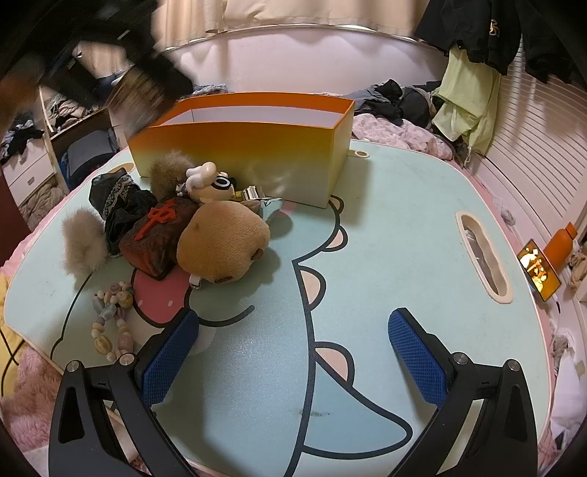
- the spot at pixel x=134, y=301 camera distance (inches): 4.5
- the spot at pixel x=304, y=298 distance to camera (inches): 4.7
- nearer item, the spot at pixel x=313, y=157 vs the spot at pixel x=430, y=158: spot at pixel x=313, y=157
- 3D dist the spot at pixel x=167, y=414 to the spot at pixel x=304, y=298 (inches): 3.8
